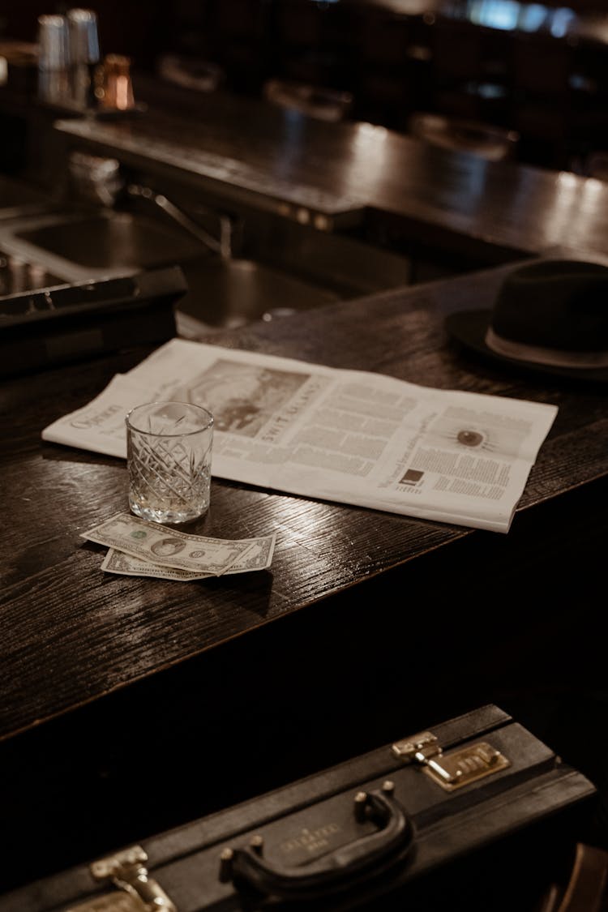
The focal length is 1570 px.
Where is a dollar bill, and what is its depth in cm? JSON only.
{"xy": [171, 545], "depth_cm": 117.4}
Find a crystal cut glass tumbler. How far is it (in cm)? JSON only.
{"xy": [169, 460], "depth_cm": 119.6}
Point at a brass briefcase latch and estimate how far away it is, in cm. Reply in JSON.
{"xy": [452, 761], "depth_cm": 103.4}
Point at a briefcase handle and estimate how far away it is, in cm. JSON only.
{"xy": [330, 862], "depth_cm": 92.5}
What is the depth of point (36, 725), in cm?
100.3
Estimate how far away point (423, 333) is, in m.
1.624
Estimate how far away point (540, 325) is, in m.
1.514
